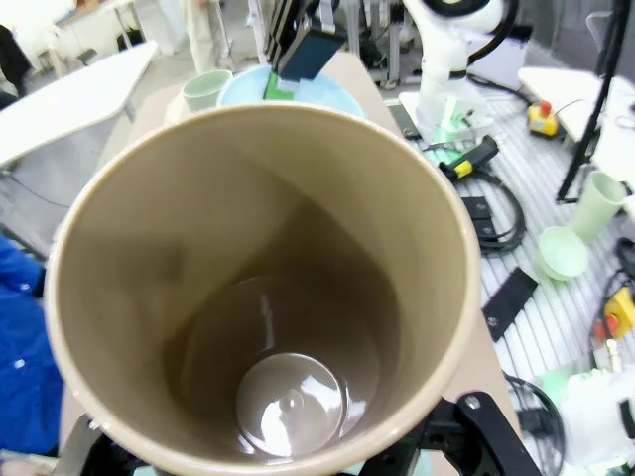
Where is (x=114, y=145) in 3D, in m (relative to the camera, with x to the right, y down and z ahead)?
(-1.477, -0.766, 2.383)

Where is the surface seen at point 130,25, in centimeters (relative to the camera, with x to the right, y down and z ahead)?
(-188.3, -232.5, 295.4)

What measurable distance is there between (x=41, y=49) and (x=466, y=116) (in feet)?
17.59

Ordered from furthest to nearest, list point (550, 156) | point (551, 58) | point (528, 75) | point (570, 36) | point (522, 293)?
point (551, 58) → point (570, 36) → point (528, 75) → point (550, 156) → point (522, 293)

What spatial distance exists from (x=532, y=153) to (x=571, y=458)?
2.381 ft

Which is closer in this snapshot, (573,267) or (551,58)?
(573,267)

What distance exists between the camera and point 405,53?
2649 millimetres

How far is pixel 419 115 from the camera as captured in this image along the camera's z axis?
876 millimetres

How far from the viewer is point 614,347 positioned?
0.42m

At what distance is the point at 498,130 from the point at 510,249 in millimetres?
393

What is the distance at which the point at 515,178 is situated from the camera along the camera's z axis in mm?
746

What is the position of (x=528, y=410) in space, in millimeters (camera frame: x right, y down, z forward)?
(332, 249, 438)

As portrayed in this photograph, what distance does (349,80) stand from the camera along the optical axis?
2.581 feet

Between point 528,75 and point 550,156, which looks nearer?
point 550,156

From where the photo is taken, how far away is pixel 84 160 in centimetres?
231.7

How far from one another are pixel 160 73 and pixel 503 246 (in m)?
3.43

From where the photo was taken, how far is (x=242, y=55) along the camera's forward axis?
2832mm

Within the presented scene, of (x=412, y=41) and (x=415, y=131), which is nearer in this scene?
(x=415, y=131)

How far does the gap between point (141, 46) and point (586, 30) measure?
3467 mm

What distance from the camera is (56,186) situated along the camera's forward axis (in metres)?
2.15

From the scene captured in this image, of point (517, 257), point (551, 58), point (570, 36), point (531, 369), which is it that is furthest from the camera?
point (551, 58)

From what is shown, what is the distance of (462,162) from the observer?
72.8 centimetres

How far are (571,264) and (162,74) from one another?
3.52 metres
